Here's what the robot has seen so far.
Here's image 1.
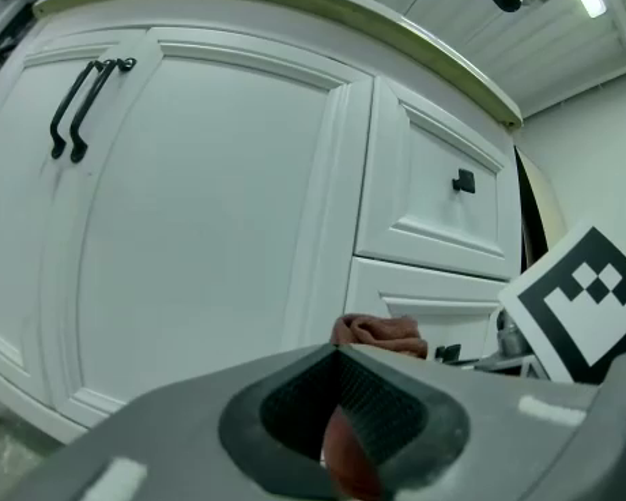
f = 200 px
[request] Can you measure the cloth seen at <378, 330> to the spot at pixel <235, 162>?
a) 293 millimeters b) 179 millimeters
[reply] b)
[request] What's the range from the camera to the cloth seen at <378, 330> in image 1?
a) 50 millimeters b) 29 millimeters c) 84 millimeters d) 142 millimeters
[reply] d)
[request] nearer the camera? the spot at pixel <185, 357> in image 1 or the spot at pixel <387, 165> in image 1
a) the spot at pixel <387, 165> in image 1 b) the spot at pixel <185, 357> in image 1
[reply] b)
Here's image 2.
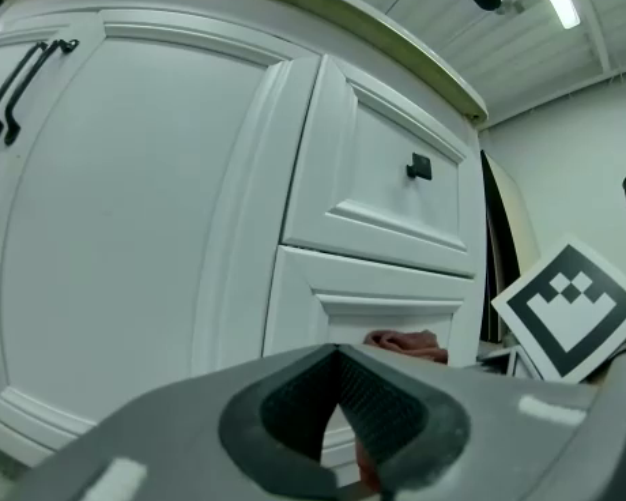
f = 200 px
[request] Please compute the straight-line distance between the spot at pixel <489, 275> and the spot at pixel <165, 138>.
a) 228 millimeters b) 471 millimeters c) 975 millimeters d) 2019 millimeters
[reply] d)
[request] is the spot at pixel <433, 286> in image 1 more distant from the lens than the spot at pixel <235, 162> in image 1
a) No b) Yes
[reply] b)
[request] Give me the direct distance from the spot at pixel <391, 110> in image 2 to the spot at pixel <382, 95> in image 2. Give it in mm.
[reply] 22 millimeters
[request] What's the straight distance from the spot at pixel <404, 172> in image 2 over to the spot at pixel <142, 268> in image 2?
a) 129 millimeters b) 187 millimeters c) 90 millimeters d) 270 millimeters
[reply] d)
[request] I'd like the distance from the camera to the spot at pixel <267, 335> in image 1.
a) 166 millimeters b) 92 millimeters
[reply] a)
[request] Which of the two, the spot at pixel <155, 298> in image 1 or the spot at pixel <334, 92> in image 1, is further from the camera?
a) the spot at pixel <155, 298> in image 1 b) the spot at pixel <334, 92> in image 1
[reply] b)
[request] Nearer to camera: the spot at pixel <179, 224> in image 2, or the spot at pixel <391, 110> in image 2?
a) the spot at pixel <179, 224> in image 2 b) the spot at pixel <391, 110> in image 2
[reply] a)
